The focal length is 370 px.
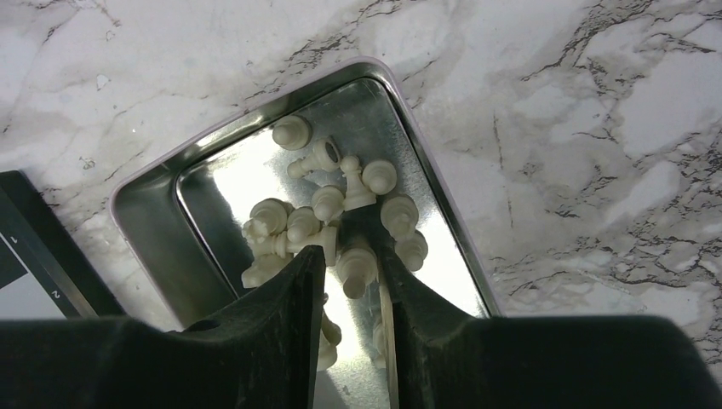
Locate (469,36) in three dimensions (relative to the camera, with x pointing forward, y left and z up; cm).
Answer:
(16.5, -4.8, 7.7)

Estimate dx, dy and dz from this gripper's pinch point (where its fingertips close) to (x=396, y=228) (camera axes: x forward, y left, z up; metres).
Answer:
(0.007, -0.019, 0.010)

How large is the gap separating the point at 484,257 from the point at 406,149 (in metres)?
0.067

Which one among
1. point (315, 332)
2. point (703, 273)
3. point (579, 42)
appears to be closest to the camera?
point (315, 332)

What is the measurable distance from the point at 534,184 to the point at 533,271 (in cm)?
4.5

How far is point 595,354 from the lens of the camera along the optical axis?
3.1 cm

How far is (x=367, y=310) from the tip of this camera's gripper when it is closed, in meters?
0.055

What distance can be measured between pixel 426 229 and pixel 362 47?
9.1cm

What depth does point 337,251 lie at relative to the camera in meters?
0.165

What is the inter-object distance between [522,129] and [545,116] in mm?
12

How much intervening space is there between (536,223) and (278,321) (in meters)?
0.148

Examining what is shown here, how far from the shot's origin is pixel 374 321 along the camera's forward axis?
0.192 metres

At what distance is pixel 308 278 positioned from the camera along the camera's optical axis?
108 millimetres

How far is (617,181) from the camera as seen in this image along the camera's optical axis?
0.177 metres

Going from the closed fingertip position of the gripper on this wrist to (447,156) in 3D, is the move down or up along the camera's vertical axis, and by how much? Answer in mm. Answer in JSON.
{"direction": "up", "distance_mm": 43}

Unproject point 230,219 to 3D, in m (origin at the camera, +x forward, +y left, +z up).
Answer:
(0.184, 0.066, -0.006)

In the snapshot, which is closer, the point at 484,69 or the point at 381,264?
the point at 381,264

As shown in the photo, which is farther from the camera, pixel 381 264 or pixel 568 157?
pixel 568 157

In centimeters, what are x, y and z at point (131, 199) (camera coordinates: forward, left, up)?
(13.9, 8.8, 0.3)

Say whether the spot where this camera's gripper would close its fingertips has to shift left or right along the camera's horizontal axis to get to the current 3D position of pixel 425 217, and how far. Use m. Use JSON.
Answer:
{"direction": "right", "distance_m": 0.036}

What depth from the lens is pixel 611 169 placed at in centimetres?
17.5

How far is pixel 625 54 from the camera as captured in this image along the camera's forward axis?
16.5 centimetres

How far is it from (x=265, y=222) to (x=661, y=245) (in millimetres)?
194

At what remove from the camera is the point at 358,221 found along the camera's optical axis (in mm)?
176

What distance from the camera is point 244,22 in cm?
16.7

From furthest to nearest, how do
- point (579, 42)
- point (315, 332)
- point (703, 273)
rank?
point (703, 273) > point (579, 42) > point (315, 332)

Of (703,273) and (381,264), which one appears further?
(703,273)
